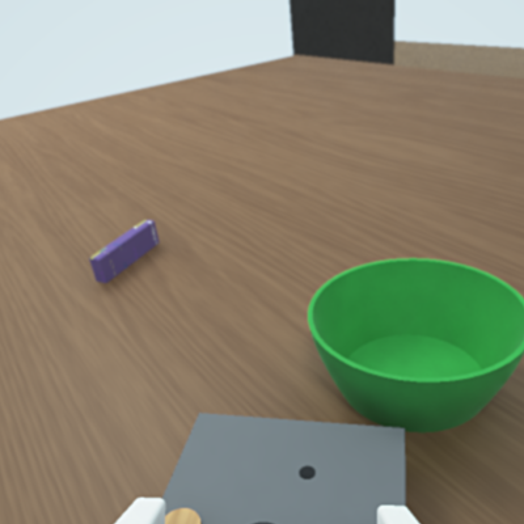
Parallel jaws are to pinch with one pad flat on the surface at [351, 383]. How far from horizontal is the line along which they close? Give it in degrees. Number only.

16

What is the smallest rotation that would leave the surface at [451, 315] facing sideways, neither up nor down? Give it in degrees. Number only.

21

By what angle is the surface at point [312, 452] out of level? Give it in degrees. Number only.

0

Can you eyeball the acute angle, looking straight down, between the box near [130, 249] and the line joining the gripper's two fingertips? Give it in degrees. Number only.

66

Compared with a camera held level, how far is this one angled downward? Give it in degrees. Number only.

28

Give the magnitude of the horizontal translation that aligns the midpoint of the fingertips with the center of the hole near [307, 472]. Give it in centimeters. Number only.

5.2

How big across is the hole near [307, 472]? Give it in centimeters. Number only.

0.7

